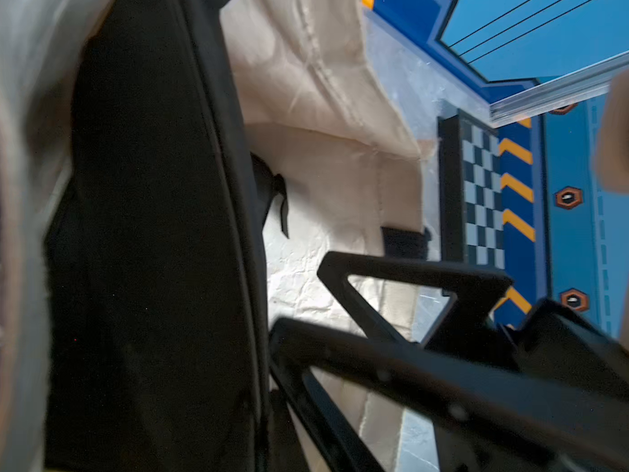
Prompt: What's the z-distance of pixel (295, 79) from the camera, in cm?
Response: Estimated at 16.7 cm.

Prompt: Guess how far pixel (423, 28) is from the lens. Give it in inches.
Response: Its depth is about 23.6 in.

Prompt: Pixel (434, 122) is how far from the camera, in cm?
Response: Maybe 62.3 cm.

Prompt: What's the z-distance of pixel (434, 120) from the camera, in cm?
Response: 62.4 cm, roughly.

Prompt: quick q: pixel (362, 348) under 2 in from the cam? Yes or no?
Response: No

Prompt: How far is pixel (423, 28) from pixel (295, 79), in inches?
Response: Roughly 21.9 in in a straight line.

